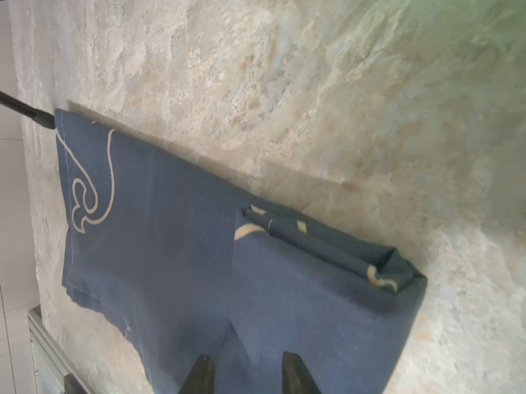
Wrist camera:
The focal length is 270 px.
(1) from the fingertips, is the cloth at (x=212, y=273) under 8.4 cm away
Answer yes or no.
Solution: no
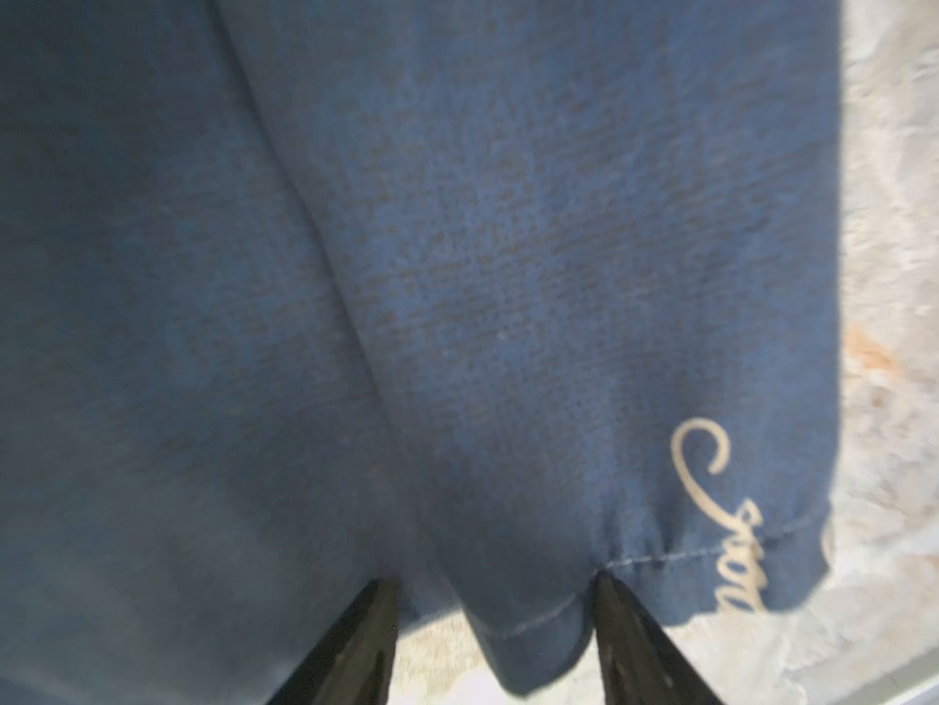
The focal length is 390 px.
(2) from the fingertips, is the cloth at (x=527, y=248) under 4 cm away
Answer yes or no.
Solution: no
